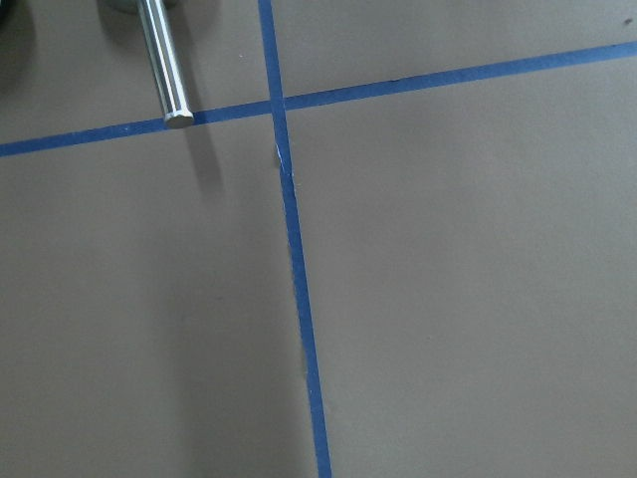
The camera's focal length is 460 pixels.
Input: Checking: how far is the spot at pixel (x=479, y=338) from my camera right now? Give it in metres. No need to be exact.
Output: About 0.33 m.
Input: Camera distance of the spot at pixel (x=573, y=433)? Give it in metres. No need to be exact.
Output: About 0.33 m.
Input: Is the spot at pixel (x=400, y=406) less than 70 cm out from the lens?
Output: Yes.
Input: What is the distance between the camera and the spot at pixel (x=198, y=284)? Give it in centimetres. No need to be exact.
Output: About 35 cm.
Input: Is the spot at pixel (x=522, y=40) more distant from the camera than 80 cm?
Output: No.
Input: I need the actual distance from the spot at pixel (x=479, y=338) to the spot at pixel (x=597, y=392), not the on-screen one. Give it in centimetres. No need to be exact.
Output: About 9 cm.
